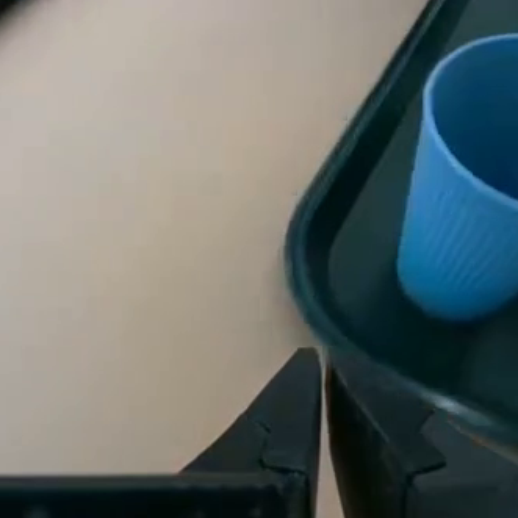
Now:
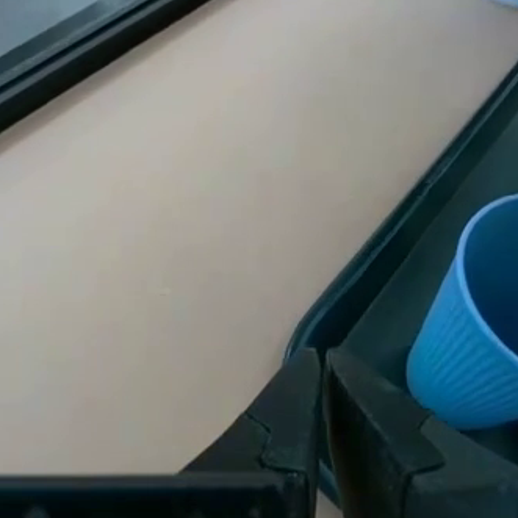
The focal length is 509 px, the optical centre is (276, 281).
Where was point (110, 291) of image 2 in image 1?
out of view
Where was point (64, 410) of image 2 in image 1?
out of view
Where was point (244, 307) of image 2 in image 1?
[117, 322]
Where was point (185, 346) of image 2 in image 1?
[52, 382]
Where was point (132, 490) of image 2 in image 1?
on the gripper
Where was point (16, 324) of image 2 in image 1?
out of view
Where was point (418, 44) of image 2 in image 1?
out of view
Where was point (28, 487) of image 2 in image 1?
on the gripper
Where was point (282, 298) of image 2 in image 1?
[159, 302]
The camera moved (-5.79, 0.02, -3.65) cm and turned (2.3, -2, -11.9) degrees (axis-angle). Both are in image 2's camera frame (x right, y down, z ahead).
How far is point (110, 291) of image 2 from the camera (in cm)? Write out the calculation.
Match in image 1: out of view, so can't triangulate
Depth ≈ 29.6 cm
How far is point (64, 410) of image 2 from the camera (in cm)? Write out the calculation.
Match in image 1: out of view, so can't triangulate
Depth ≈ 25.8 cm
